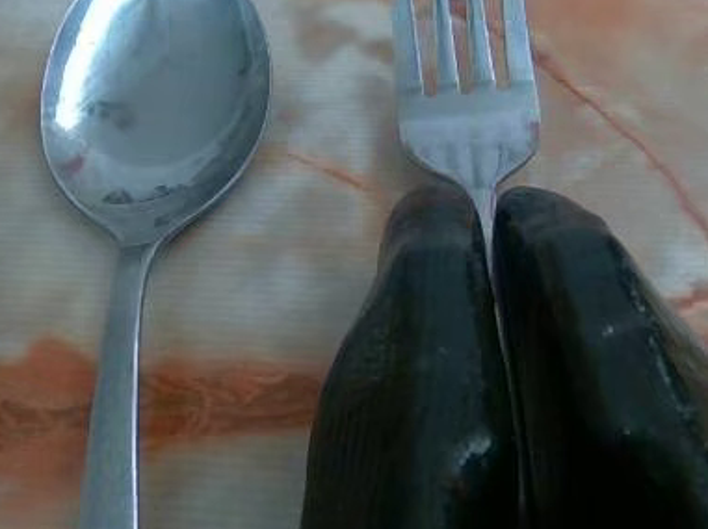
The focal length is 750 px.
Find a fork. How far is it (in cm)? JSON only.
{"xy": [471, 132], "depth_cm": 13.1}
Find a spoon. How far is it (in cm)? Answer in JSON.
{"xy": [157, 75], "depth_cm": 12.5}
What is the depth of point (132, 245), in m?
0.12
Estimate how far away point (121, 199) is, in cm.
11.8
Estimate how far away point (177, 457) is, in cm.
9.9
